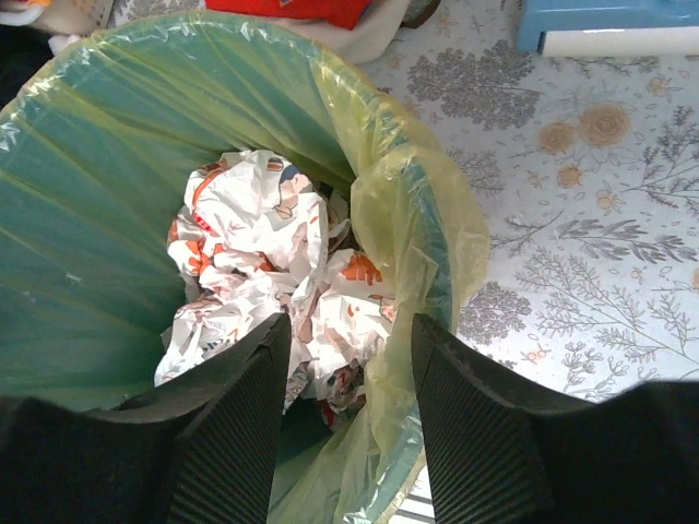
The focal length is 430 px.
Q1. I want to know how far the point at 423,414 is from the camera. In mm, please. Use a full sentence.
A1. From where the picture was taken, the point at 423,414 is about 124 mm away.

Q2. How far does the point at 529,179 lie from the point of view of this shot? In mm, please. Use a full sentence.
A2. From the lens, the point at 529,179 is about 394 mm away.

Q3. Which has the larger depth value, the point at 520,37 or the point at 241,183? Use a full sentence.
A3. In this photo, of the point at 520,37 and the point at 241,183, the more distant one is the point at 520,37.

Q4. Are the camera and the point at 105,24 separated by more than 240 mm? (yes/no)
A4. yes

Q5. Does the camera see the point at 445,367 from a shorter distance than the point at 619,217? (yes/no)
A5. yes

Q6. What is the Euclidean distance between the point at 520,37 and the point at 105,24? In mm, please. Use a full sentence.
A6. From the point at 520,37 to the point at 105,24 it is 517 mm.

